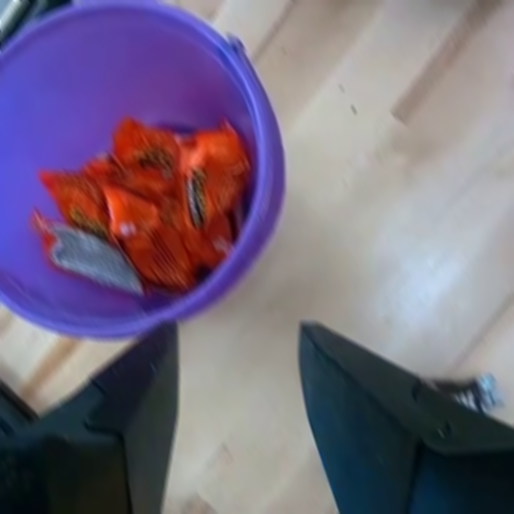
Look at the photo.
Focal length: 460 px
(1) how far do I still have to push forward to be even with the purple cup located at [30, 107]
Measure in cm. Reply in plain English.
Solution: It's 15.1 cm.
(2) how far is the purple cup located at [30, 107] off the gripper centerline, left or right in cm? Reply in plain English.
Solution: Close to 9.6 cm to the left.
